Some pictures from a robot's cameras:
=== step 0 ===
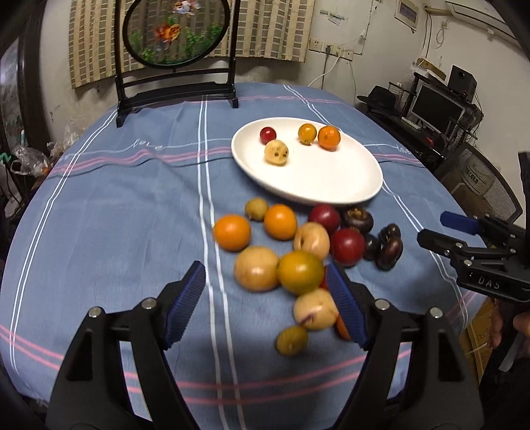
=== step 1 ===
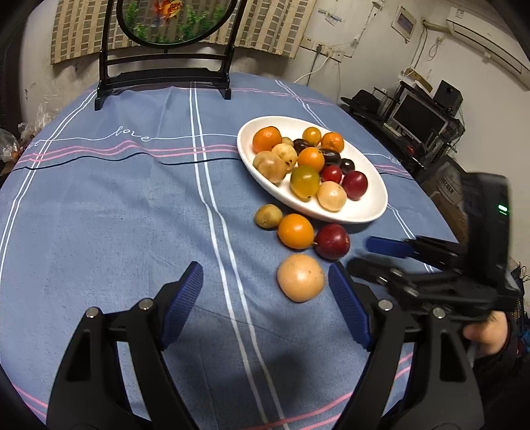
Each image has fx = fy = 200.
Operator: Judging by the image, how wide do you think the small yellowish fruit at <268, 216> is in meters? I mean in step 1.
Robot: approx. 0.027 meters
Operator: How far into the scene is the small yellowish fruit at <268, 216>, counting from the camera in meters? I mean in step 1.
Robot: approx. 0.210 meters
